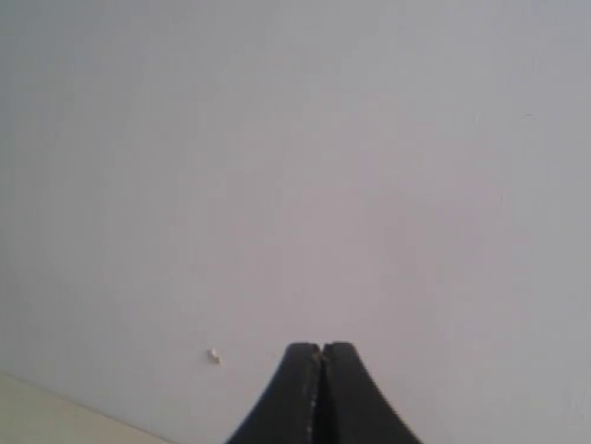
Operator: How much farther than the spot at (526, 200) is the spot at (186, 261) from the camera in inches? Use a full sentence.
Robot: Along the optical axis, the spot at (186, 261) is offset behind the spot at (526, 200) by 7.1 inches.
